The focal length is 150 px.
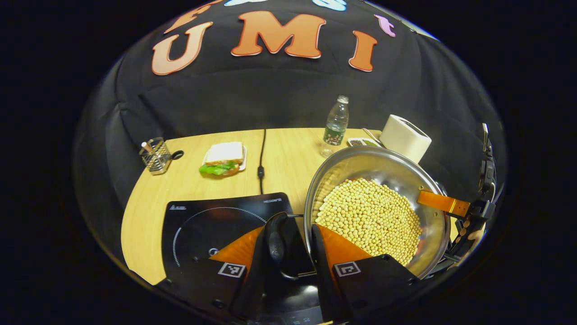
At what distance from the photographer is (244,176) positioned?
0.403 metres

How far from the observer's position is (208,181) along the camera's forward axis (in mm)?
375

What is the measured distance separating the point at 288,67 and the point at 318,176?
51.7cm

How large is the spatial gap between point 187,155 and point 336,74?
2.383 feet

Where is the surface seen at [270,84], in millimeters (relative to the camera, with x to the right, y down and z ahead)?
(-68, -366, 503)

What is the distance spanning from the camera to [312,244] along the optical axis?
106 millimetres

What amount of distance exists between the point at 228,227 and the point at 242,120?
1.767ft

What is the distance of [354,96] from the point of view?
58.1 centimetres

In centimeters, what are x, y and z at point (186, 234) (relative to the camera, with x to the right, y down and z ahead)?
(-19.2, 15.4, 19.4)

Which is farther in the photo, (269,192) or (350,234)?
(269,192)

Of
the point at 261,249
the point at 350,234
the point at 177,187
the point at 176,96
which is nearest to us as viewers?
the point at 261,249

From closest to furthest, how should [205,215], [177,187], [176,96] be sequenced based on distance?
[205,215], [177,187], [176,96]

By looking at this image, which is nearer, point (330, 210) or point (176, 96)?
point (330, 210)

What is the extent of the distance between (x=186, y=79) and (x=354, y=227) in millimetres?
772

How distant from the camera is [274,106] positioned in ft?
1.906

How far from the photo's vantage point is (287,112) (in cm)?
61.2

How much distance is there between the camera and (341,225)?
0.635 ft

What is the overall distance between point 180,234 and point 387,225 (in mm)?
392

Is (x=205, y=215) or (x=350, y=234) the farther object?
(x=205, y=215)

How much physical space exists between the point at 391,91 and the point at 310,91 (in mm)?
503

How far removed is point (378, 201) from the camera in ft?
0.773

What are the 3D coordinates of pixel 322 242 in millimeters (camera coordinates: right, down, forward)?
(28, 73, 99)

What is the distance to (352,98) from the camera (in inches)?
23.16
